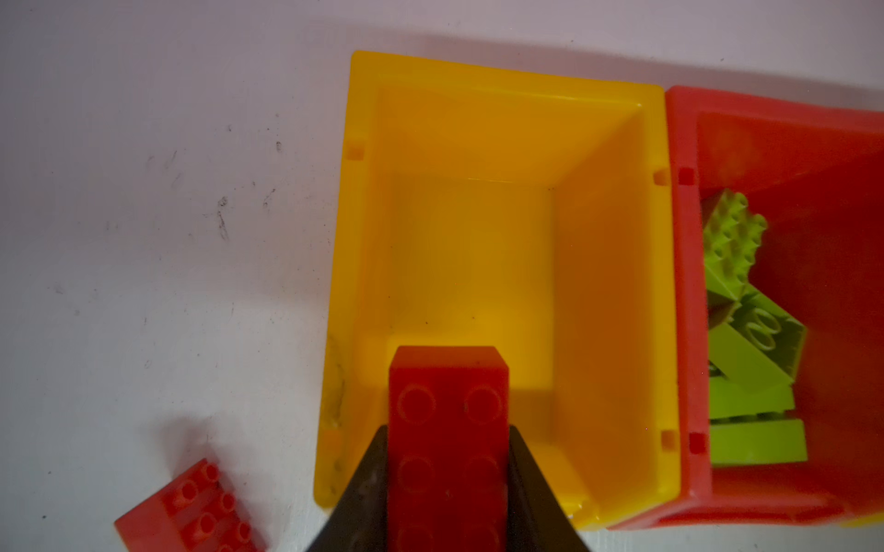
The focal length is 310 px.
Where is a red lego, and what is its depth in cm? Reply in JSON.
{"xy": [189, 518], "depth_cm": 13.8}
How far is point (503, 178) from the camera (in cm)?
18.3
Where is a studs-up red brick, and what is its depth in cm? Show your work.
Pixel: (449, 384)
Opposite edges: (387, 449), (508, 449)
Size in the image = 508 − 387 = 121 px
True size ≈ 2.9 cm
Depth = focal length × true size / size in the image = 310 × 2.9 / 121 = 7.4 cm
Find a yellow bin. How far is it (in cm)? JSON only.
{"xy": [504, 234], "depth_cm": 18.5}
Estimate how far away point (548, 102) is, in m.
0.118
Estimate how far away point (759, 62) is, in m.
0.220
